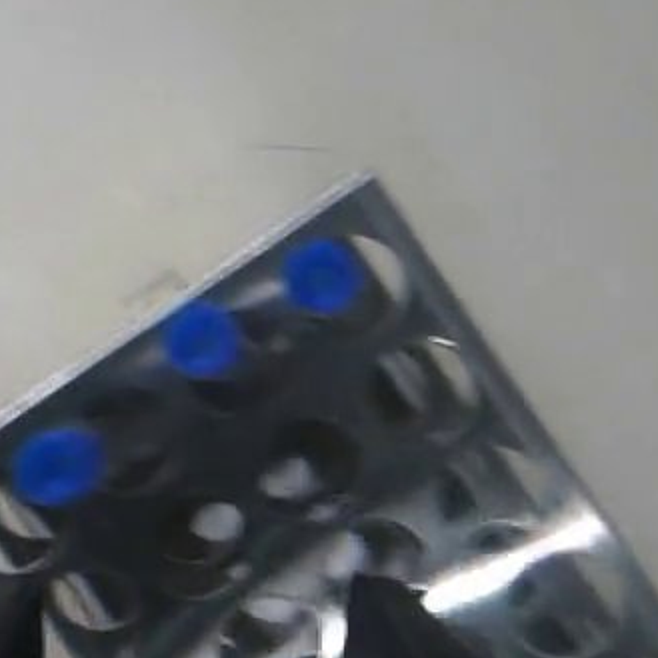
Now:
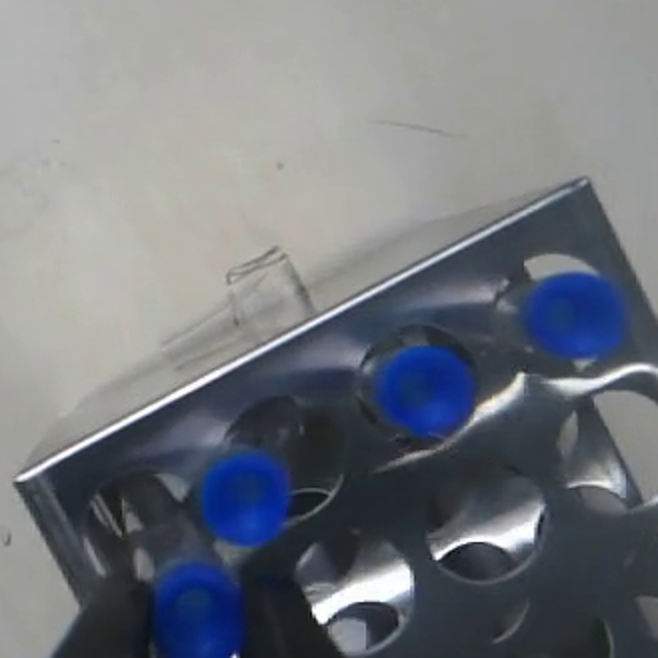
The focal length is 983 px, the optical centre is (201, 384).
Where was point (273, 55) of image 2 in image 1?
[146, 102]
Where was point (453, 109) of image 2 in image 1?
[315, 128]
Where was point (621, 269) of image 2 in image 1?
[411, 243]
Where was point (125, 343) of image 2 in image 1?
[44, 375]
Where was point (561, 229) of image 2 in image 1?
[353, 216]
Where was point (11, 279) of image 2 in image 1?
out of view
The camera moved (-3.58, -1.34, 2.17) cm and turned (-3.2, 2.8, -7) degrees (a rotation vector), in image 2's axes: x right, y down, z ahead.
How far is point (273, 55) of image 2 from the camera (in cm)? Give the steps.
In image 1: (146, 102)
Lens distortion: small
With the camera's turn undone = (146, 102) rotated by (3.2, -2.8, 7) degrees = (135, 33)
Disparity in x = 135 - 273 = -138 px
Pixels from centre = 135 - 201 = -66 px
Depth = (focal length * move right - pixels from centre * move ahead) / disparity = (983 * (-3.58) - (-66) * 2.17) / (-138) = (-3519.14 - (-143.22)) / (-138) = -3375.92 / (-138) = 24.5 cm
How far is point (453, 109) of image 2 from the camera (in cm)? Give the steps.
In image 1: (315, 128)
Lens distortion: small
With the camera's turn undone = (315, 128) rotated by (3.2, -2.8, 7) degrees = (302, 83)
Disparity in x = 302 - 453 = -151 px
Pixels from centre = 302 - 201 = 101 px
Depth = (focal length * move right - pixels from centre * move ahead) / disparity = (983 * (-3.58) - 101 * 2.17) / (-151) = (-3519.14 - 219.17) / (-151) = -3738.31 / (-151) = 24.8 cm
